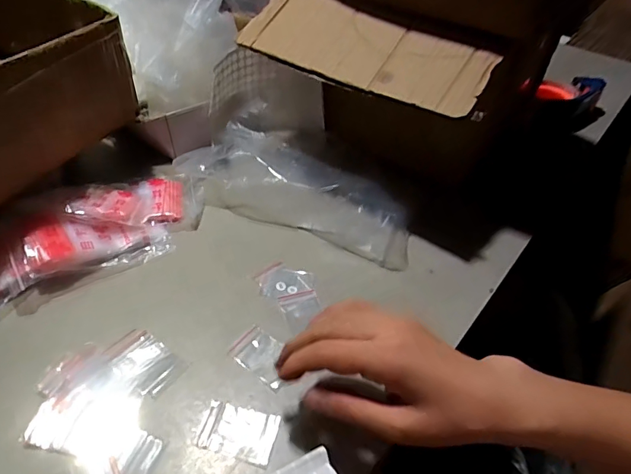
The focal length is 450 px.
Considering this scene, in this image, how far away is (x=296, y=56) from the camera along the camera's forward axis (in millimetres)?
504

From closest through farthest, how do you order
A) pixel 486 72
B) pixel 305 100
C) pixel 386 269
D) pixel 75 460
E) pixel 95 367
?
pixel 75 460 → pixel 95 367 → pixel 486 72 → pixel 386 269 → pixel 305 100

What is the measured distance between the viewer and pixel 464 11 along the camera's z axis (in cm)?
45.0

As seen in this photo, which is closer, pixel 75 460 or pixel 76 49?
pixel 75 460

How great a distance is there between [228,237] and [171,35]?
9.36 inches

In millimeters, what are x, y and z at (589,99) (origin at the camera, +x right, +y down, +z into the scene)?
(416, -210, 730)

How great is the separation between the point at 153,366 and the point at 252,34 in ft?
1.26

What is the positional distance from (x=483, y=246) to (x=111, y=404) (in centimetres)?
41.9

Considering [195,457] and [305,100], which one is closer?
[195,457]

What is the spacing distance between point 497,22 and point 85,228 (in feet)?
1.51

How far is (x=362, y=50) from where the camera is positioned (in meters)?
0.49

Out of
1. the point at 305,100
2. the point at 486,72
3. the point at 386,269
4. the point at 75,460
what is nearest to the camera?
the point at 75,460

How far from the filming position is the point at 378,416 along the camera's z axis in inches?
11.59

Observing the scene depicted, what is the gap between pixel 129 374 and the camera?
382mm

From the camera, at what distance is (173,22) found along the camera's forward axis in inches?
19.67

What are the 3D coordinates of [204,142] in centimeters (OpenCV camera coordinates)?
(-14.9, -12.5, 59.2)

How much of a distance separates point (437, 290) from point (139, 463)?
1.070 ft

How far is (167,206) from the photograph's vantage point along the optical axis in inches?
20.52

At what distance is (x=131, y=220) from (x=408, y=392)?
335 millimetres

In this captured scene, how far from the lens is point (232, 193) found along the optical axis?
0.56 metres

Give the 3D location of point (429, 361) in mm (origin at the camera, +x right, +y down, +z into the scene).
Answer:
(71, 79, 294)

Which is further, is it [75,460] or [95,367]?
[95,367]

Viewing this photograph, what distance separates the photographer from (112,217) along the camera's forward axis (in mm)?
470
